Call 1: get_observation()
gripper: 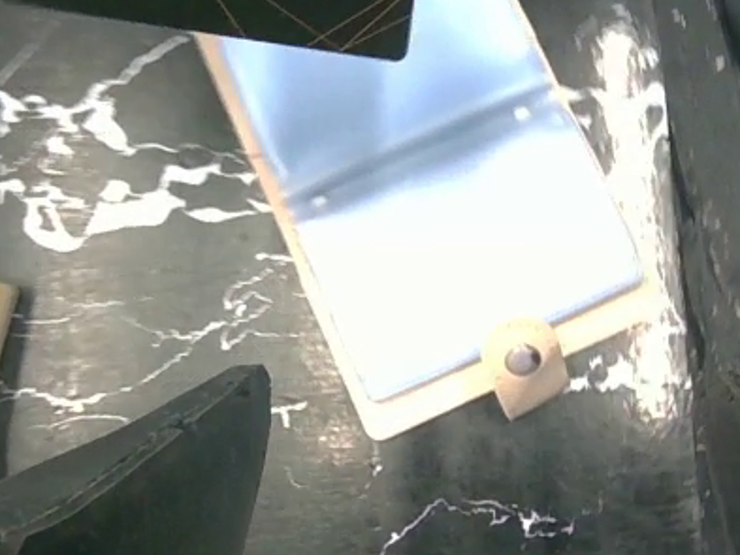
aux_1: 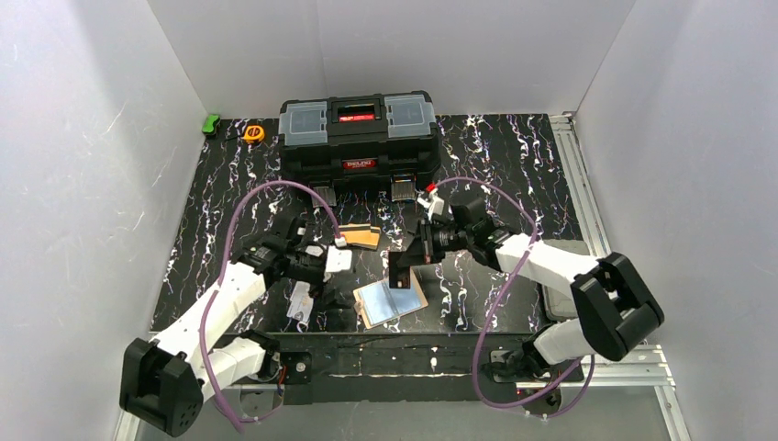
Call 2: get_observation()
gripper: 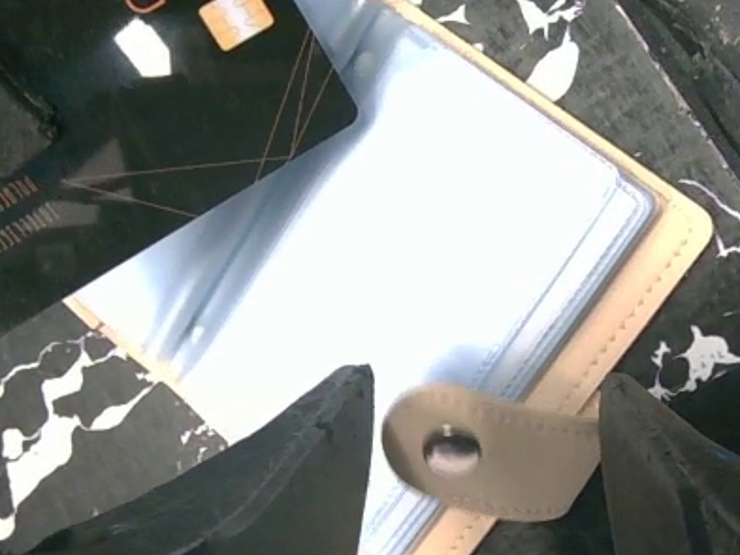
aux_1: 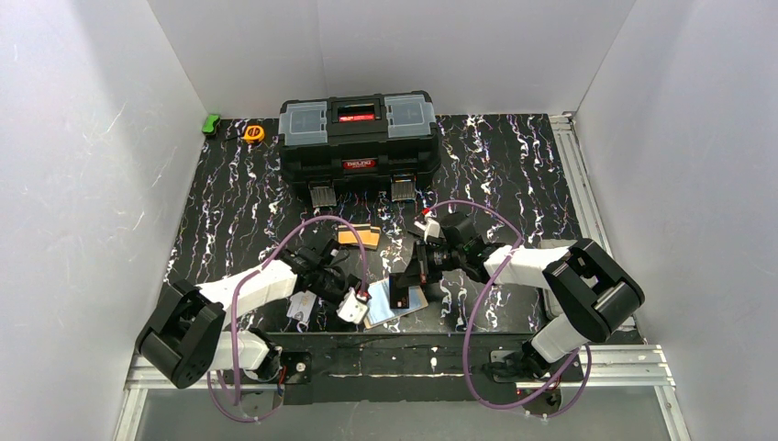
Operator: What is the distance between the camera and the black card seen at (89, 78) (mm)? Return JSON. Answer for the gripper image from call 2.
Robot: {"estimate_mm": 151}
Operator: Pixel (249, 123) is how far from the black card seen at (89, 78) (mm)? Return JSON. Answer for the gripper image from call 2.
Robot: {"estimate_mm": 28}
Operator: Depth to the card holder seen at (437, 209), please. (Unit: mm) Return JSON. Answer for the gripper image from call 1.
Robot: {"estimate_mm": 264}
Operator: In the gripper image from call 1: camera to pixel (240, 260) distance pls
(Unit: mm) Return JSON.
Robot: {"estimate_mm": 277}
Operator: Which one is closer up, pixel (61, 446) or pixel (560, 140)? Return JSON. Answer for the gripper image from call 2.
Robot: {"estimate": "pixel (560, 140)"}
